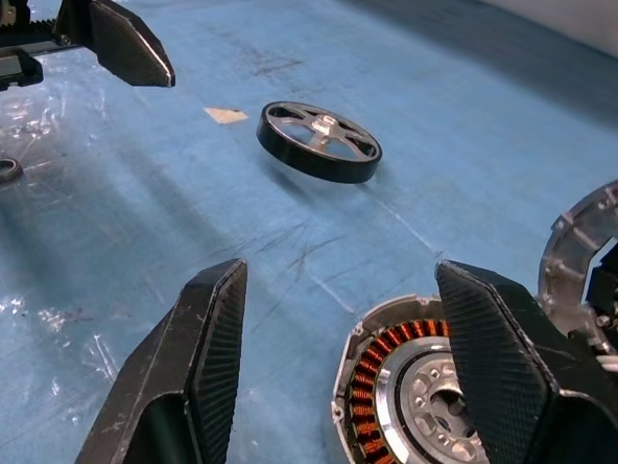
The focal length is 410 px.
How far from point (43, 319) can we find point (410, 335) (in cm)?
16.0

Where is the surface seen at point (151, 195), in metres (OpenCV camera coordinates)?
(-0.095, -0.021, 0.244)

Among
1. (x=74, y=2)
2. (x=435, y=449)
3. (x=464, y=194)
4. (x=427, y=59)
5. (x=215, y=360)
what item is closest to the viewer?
(x=215, y=360)

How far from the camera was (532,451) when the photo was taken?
0.07m

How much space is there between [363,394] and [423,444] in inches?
1.00

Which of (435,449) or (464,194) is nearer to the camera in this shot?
(435,449)

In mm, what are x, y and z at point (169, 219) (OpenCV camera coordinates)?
(-80, -7, 232)

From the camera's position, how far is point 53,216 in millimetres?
221

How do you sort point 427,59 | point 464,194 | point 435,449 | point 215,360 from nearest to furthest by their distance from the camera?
point 215,360
point 435,449
point 464,194
point 427,59

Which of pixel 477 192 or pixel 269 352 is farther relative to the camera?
pixel 477 192

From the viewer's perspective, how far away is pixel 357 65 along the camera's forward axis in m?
0.43

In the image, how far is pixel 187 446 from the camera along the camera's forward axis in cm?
6.4

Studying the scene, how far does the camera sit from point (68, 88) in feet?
1.04

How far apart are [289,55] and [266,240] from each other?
10.62 inches

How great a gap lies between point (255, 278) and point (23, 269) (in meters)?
0.11

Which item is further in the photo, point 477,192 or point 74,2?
point 477,192

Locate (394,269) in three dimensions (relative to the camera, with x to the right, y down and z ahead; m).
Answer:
(0.047, 0.021, 0.229)

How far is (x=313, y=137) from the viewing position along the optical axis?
26.1cm

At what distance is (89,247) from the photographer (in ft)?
0.69

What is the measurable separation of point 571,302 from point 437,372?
0.05 m

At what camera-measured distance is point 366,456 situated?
0.455ft

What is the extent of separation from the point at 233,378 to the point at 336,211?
0.597 ft

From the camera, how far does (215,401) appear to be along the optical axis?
72mm
